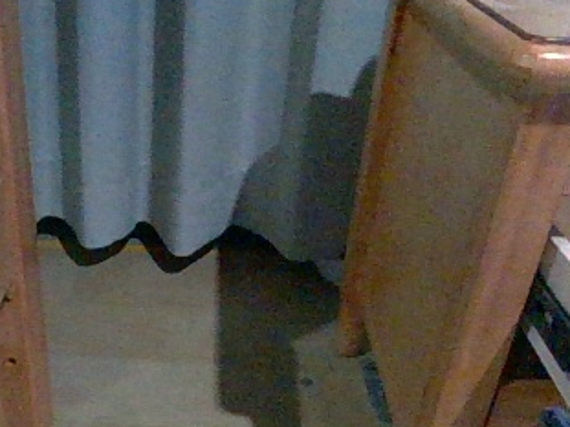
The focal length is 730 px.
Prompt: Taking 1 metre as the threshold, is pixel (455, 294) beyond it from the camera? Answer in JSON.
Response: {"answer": false}

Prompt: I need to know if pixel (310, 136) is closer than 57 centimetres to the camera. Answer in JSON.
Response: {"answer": false}

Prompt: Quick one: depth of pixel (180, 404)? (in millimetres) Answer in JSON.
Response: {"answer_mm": 827}

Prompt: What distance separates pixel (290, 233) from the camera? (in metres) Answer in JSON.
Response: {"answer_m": 1.073}

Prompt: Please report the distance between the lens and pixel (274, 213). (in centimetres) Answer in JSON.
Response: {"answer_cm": 108.6}

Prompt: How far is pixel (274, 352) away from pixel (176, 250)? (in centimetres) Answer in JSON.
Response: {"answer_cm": 23.7}

